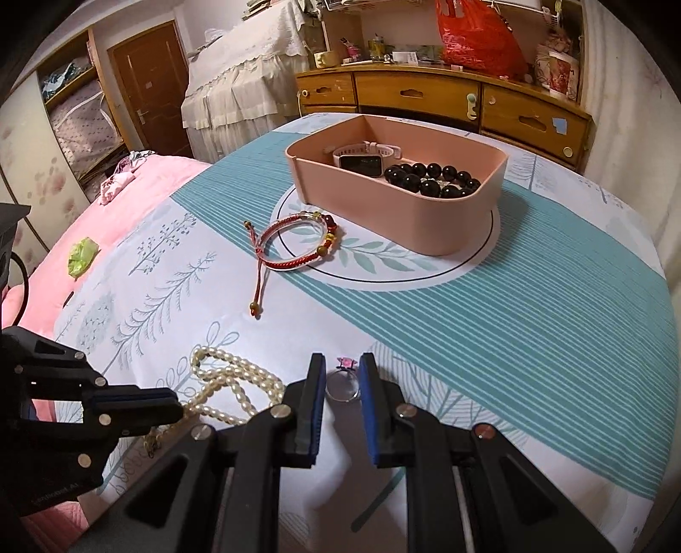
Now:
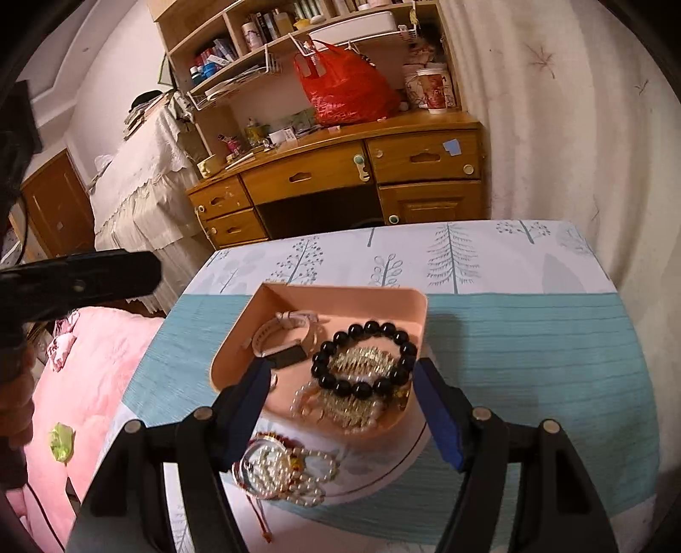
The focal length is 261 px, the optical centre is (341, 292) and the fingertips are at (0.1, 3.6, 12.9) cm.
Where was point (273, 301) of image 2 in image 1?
[365, 132]
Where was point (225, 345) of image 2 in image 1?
[309, 139]
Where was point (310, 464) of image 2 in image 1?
[345, 247]
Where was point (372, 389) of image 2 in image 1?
[440, 190]
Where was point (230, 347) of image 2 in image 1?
[313, 145]
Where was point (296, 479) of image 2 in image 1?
[323, 254]
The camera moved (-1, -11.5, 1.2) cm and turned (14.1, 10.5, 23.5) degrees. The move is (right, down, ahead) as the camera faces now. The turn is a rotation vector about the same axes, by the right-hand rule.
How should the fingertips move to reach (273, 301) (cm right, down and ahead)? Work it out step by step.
Same point in image 1: (365, 132)
Lens distortion: too large to triangulate
Depth by eye ≈ 28.2 cm
Right of the camera ≈ -7.5 cm
Down from the camera ≈ 1.0 cm
From the fingertips = (right, down, depth) − fingertips = (-7.5, 1.0, 28.2) − (0.1, 3.6, 12.9) = (-7.6, -2.6, 15.3) cm
Between the fingers? no
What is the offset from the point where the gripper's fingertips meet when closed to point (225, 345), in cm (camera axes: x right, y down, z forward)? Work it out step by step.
Same point in image 1: (309, 139)
Lens distortion: too large to triangulate
Depth by eye ≈ 22.8 cm
Right of the camera ≈ -11.0 cm
Down from the camera ≈ 5.1 cm
From the fingertips = (right, down, depth) − fingertips = (-11.0, 5.1, 22.8) − (0.1, 3.6, 12.9) = (-11.1, 1.5, 9.9) cm
Between the fingers? no
